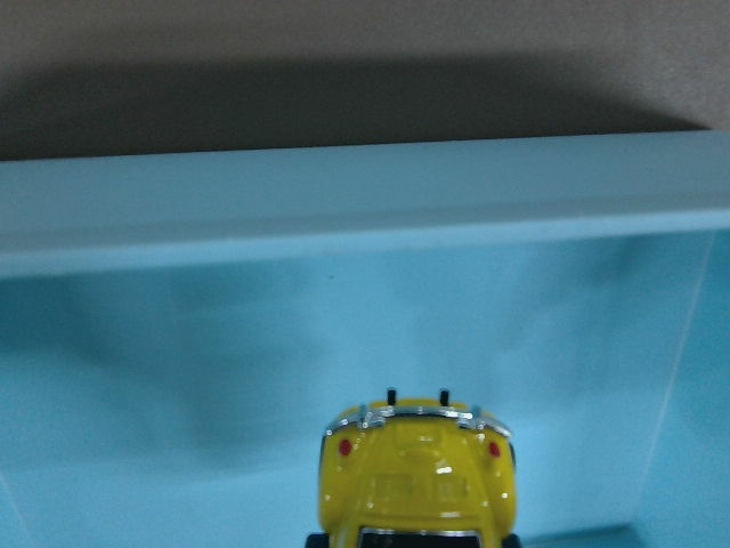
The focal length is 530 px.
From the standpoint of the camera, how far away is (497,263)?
205 mm

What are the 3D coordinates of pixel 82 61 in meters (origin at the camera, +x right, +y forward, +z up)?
(-0.086, 0.159, 0.064)

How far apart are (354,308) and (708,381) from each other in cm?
15.3

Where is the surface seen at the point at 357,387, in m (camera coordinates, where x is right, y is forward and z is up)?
(-0.003, 0.221, -0.048)

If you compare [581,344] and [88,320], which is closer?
[88,320]

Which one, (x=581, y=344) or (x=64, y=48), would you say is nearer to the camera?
(x=64, y=48)

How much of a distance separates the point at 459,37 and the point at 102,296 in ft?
0.499

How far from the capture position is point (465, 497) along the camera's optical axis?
107 mm

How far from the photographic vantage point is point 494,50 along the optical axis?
17.4cm

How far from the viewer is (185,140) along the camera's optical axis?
173 mm

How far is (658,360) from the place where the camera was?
236 mm

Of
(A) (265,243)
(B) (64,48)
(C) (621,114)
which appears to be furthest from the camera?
(C) (621,114)

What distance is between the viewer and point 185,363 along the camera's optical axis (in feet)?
0.669

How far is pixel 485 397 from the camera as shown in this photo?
0.233 meters

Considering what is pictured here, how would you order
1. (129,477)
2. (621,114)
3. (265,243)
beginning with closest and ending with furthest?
(265,243)
(621,114)
(129,477)

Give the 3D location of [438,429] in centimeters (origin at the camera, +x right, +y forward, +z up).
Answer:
(1.6, 11.6, -3.5)

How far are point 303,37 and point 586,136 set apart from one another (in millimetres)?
104

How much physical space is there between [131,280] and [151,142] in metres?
0.050

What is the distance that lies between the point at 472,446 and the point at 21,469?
7.80 inches

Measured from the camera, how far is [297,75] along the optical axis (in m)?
0.169

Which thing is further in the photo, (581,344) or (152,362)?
(581,344)

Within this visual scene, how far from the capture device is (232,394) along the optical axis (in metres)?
0.213
